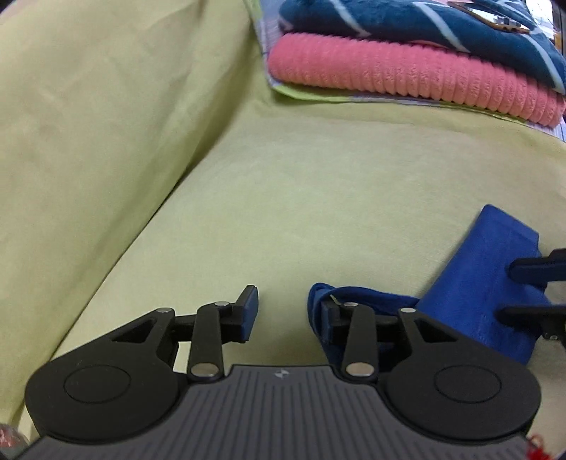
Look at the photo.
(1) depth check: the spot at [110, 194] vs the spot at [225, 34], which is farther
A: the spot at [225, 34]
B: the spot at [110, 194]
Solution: A
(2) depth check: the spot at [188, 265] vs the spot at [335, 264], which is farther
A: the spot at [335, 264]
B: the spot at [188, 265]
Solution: B
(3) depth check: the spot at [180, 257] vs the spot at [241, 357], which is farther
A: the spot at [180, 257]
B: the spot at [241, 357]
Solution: A
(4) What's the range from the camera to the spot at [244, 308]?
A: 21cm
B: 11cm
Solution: B
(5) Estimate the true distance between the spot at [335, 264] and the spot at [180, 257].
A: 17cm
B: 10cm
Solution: A
